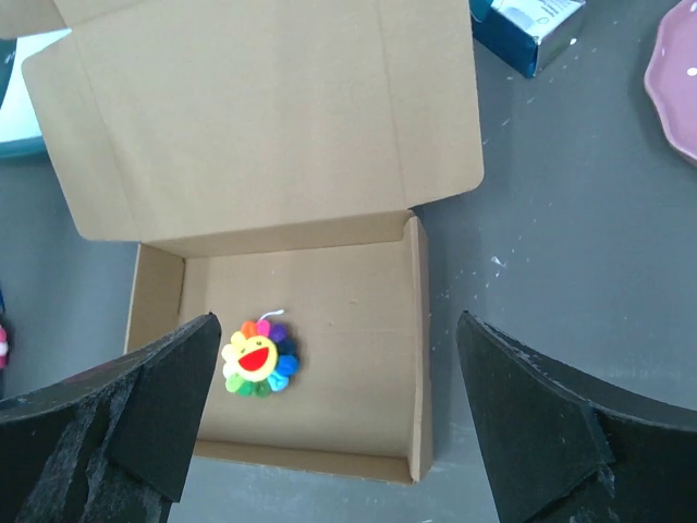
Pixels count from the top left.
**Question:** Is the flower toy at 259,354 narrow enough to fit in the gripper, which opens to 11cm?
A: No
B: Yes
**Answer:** B

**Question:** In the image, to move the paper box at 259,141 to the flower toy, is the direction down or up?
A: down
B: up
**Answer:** A

